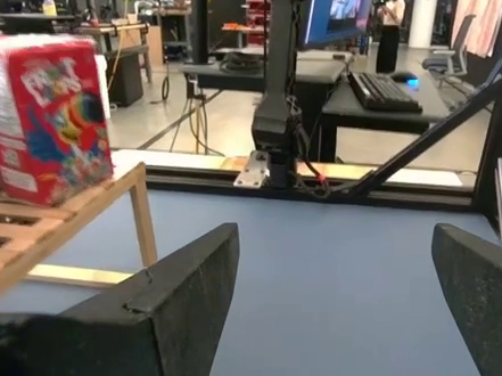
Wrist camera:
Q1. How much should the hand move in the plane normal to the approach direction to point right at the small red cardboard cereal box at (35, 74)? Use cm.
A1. left 20.3, up 3.3

